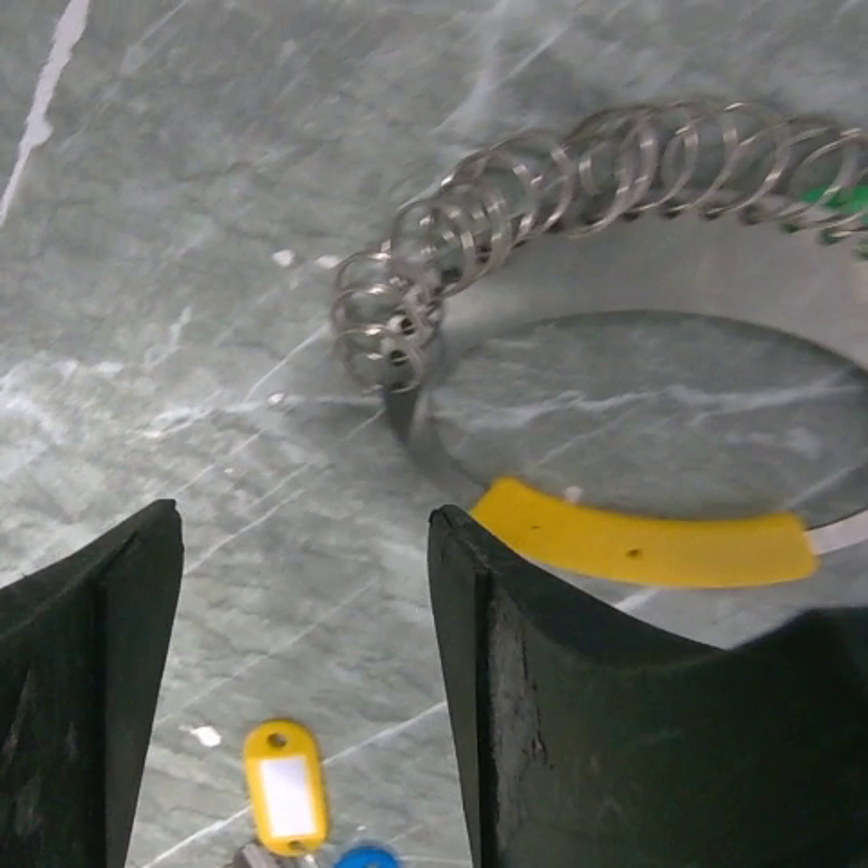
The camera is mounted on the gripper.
[request] How far are the pincers' tips from the yellow tag at <279, 754>?
[reply] about 10.4cm
[request] The gripper must shift which way to line up with the coil, left or right?
[reply] right
